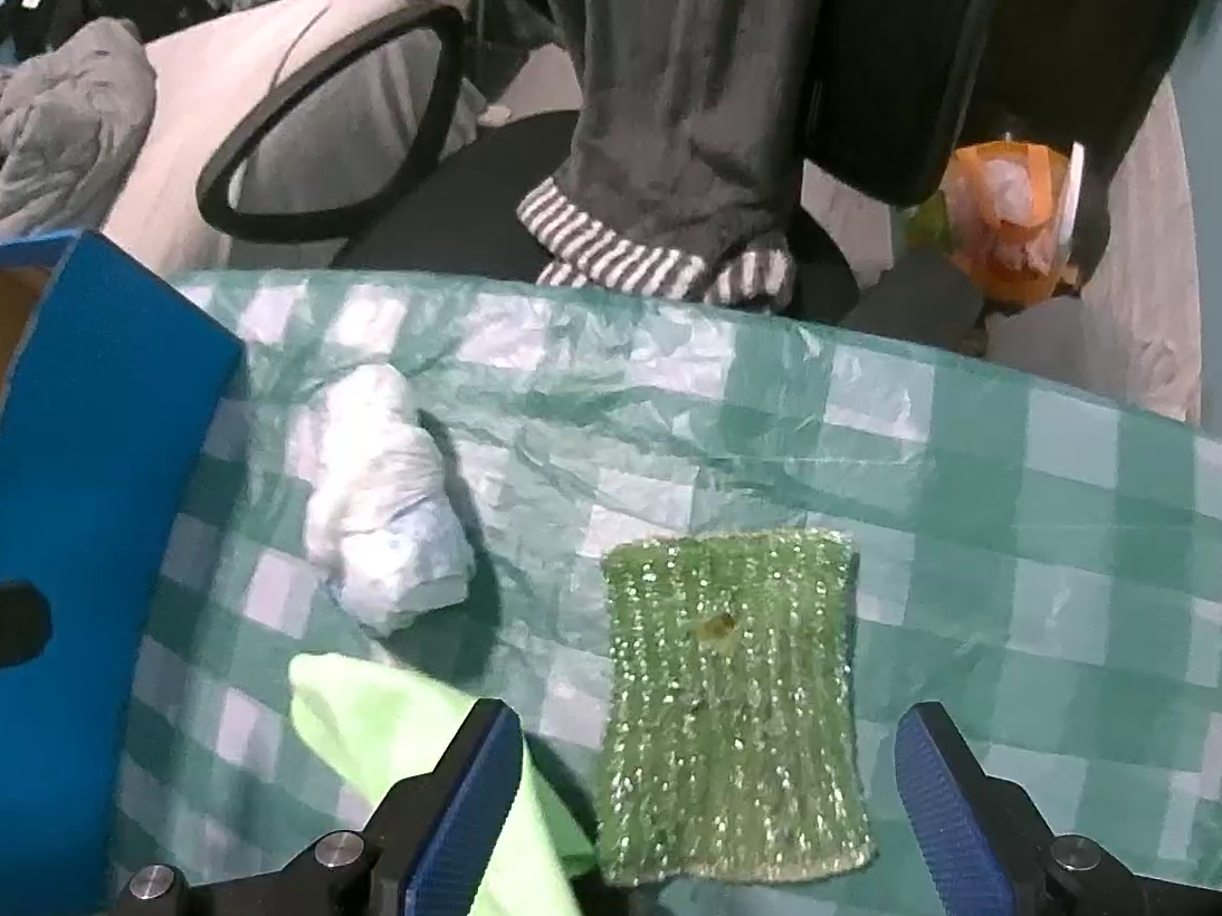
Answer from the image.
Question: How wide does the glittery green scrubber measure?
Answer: Approx. 7.1 centimeters.

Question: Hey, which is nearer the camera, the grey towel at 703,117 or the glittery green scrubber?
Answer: The glittery green scrubber.

